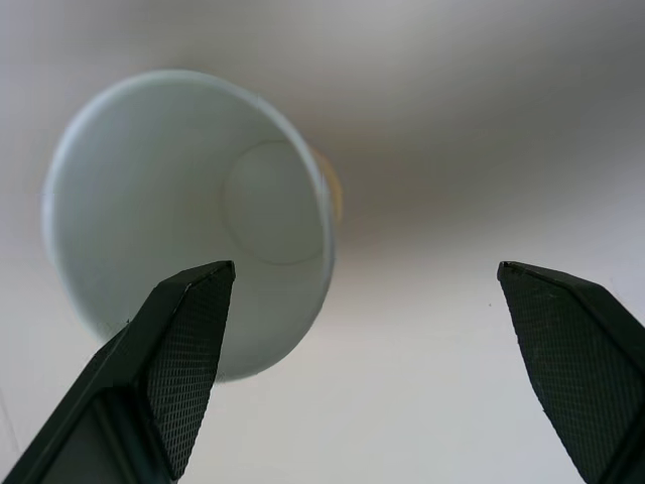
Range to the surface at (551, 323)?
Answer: 80mm
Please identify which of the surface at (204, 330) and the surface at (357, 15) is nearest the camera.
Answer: The surface at (204, 330)
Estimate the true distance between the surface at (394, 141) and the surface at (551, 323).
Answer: 116mm
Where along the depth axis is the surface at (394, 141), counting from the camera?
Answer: 177mm
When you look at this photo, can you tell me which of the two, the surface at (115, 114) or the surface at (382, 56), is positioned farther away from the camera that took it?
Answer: The surface at (382, 56)
